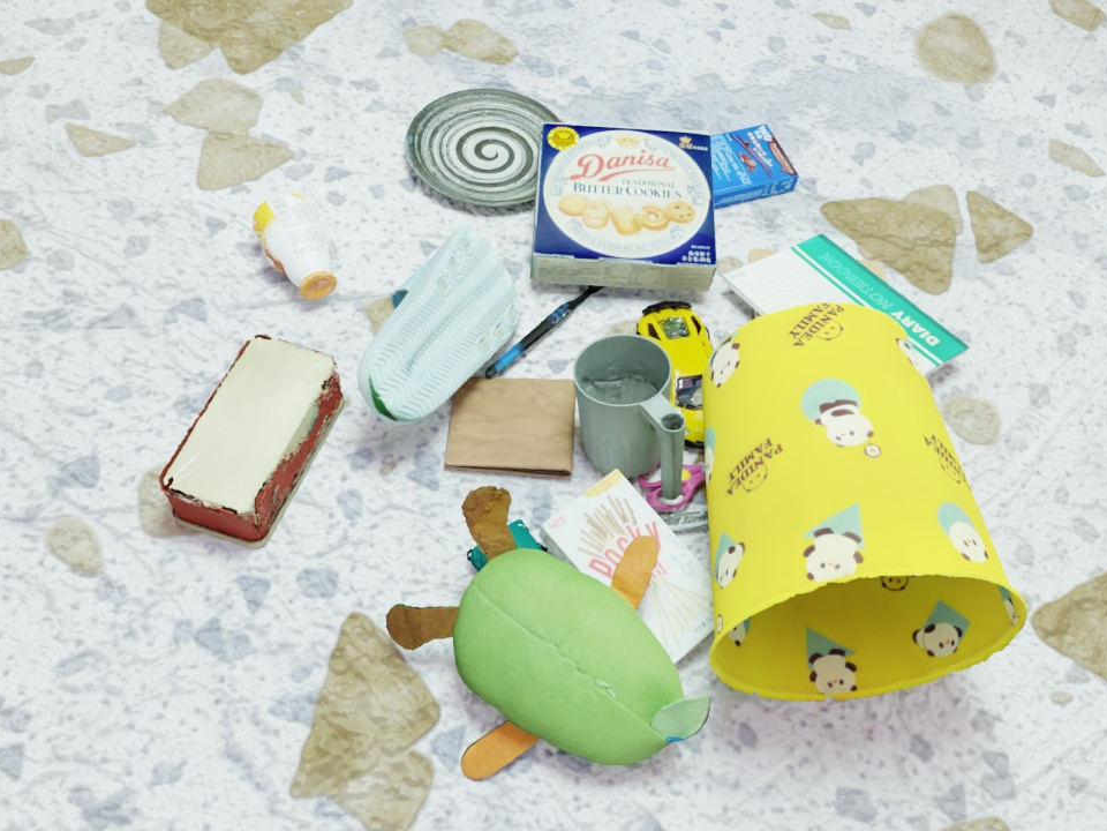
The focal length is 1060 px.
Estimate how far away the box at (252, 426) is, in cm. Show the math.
Edges: (311, 349), (199, 527)
Physical size: about 17.6 cm
Size in pixels = sqrt((311 - 199)^2 + (527 - 349)^2) = 210 px
Distance = focal length * physical size / size in pixels = 1060 * 17.6 / 210 = 88.8 cm
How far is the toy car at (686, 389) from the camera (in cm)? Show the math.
Edges: (642, 310), (702, 445)
Physical size: about 14.1 cm
Size in pixels = sqrt((702 - 642)^2 + (445 - 310)^2) = 148 px
Distance = focal length * physical size / size in pixels = 1060 * 14.1 / 148 = 101.0 cm
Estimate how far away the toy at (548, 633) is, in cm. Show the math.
Edges: (387, 615), (708, 713)
Physical size: about 25.7 cm
Size in pixels = sqrt((708 - 387)^2 + (713 - 615)^2) = 336 px
Distance = focal length * physical size / size in pixels = 1060 * 25.7 / 336 = 81.1 cm
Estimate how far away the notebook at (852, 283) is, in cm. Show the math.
Edges: (740, 267), (966, 348)
Physical size: about 24.0 cm
Size in pixels = sqrt((966 - 740)^2 + (348 - 267)^2) = 240 px
Distance = focal length * physical size / size in pixels = 1060 * 24.0 / 240 = 106.0 cm
